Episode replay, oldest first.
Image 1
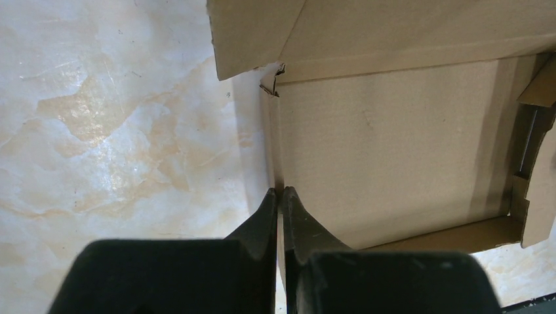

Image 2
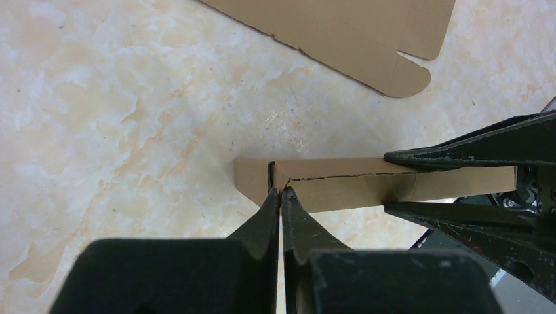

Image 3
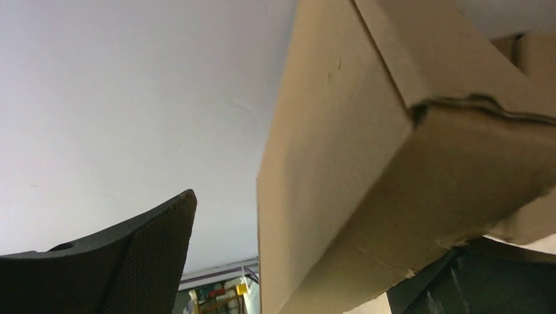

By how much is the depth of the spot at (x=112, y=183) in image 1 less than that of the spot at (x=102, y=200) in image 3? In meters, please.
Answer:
0.187 m.
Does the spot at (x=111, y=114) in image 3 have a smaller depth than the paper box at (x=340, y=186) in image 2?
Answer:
No.
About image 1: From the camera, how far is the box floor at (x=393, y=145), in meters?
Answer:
Roughly 0.184 m.
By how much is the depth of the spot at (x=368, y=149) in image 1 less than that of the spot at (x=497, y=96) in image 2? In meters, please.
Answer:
0.222 m.
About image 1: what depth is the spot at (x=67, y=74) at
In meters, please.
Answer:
Roughly 0.131 m.
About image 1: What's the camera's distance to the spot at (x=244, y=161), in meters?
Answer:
Roughly 0.167 m.
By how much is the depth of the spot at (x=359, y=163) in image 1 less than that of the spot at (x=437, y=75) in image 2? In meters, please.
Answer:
0.186 m.
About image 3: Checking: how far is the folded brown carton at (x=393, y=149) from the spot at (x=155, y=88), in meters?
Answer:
Roughly 0.235 m.
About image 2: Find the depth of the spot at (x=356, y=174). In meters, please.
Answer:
Roughly 0.164 m.
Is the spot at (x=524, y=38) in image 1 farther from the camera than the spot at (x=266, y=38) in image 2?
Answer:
No.
